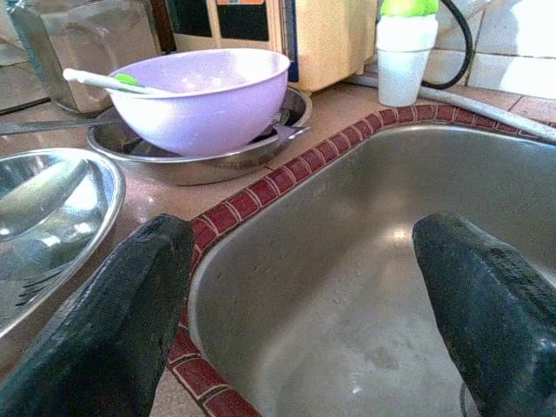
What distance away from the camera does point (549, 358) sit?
0.054 metres

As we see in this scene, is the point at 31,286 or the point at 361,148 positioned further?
the point at 361,148

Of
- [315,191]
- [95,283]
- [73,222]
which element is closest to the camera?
[95,283]

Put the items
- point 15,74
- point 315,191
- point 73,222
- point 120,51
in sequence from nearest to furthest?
point 73,222 < point 315,191 < point 120,51 < point 15,74

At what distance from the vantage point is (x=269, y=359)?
0.917 ft

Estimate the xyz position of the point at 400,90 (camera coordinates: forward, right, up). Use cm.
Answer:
(31.9, 11.3, 10.3)

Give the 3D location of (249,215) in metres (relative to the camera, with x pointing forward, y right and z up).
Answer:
(0.226, -0.018, -0.007)

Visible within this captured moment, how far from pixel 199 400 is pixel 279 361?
6.56 inches

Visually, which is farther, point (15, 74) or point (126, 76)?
point (15, 74)

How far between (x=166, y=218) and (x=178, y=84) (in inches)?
9.57

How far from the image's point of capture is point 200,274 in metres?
0.194

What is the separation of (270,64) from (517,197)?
0.237 metres

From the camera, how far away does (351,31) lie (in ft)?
1.104

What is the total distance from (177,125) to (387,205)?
21.1 centimetres

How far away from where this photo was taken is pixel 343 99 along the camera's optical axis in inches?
13.86

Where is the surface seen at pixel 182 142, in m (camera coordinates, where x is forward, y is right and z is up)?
(0.234, -0.064, 0.041)

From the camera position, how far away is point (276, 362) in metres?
0.280

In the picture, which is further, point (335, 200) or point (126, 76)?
point (335, 200)

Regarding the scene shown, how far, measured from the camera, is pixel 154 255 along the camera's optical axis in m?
0.073

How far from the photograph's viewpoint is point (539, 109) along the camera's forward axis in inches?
12.34

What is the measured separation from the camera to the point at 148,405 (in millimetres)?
70

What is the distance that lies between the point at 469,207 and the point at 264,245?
20.5 cm

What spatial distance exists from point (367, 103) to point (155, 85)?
0.196 metres
